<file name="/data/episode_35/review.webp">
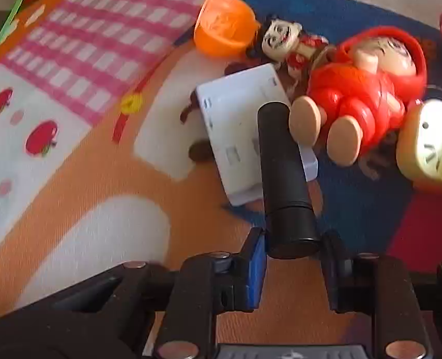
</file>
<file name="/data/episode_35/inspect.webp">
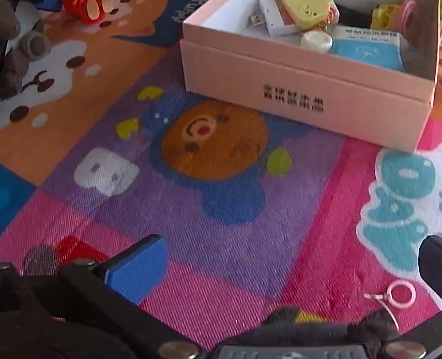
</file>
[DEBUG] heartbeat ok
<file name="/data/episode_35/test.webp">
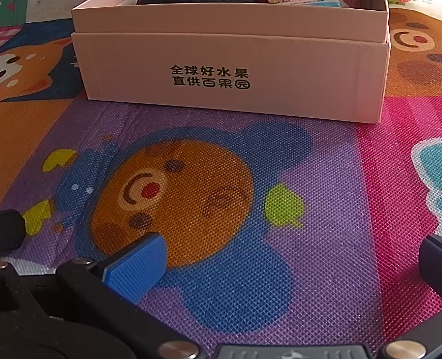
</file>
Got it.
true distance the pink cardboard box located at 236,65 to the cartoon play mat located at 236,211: 85 millimetres
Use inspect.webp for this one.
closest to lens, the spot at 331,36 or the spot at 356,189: the spot at 356,189
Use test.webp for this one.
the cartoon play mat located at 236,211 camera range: 175 millimetres
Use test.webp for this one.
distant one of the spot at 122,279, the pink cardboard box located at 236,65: the pink cardboard box located at 236,65
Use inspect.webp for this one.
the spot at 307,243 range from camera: 235 millimetres
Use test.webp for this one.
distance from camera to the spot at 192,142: 218 millimetres
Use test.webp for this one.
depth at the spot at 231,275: 152 millimetres
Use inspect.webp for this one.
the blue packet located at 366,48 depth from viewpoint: 282 millimetres
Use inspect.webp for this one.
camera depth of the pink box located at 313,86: 264 millimetres
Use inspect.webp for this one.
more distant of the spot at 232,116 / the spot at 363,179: the spot at 232,116
